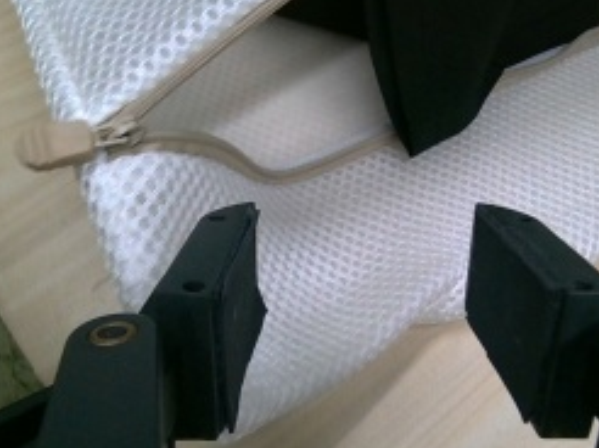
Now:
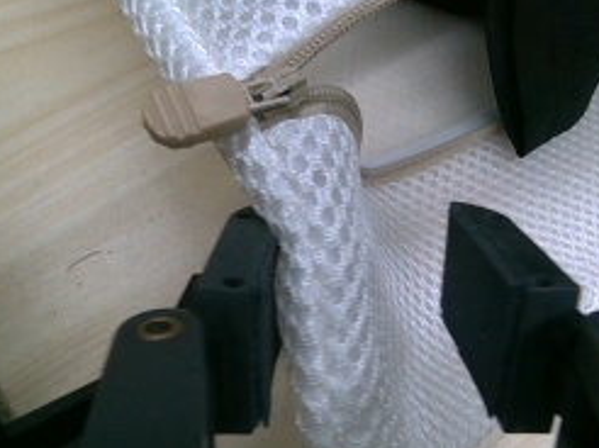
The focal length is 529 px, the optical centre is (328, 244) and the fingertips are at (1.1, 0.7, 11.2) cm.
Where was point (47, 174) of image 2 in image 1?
[71, 214]
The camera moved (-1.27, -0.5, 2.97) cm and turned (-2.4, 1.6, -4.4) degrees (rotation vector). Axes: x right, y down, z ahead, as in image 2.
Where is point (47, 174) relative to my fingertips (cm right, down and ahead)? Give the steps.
Match in image 1: (71, 214)
Lens distortion: small
Without the rotation = (71, 214) rotated by (2.4, -1.6, 4.4) degrees = (55, 171)
Disparity in x = 55 − 47 = 8 px, too small to triangulate
Estimated depth ≈ 14.3 cm
Right of the camera = (x − centre x) × depth ÷ focal length = (47 − 328) × 14.3 ÷ 529 = -7.6 cm
Down from the camera = (y − centre y) × depth ÷ focal length = (174 − 244) × 14.3 ÷ 529 = -1.9 cm
From the fingertips = (right, down, depth) − fingertips = (-7.6, -1.9, 14.3) − (1.1, 0.7, 11.2) = (-8.7, -2.6, 3.1) cm
If I closed now, would that point be between the fingertips? no
